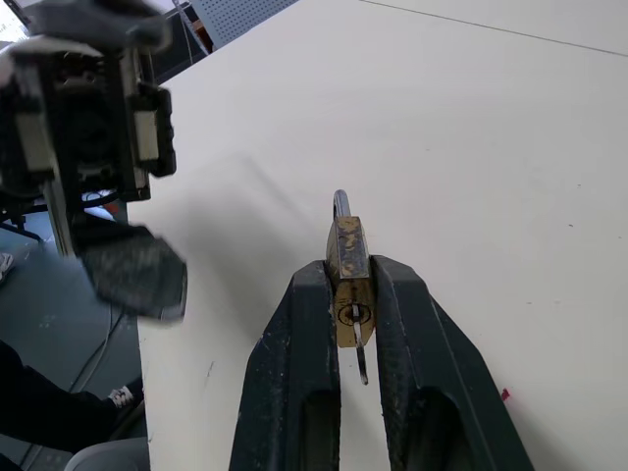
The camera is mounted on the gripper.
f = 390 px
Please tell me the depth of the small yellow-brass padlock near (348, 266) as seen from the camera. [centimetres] About 9.0 centimetres.
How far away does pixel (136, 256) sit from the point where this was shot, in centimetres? Looks like 14.7 centimetres.
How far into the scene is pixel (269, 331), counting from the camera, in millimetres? About 71 millimetres.
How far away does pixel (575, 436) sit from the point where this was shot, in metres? Somewhere near 0.137 metres.
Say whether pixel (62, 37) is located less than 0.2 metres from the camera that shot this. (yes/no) Yes
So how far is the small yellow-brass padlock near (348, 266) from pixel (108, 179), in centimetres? Around 10.7 centimetres.
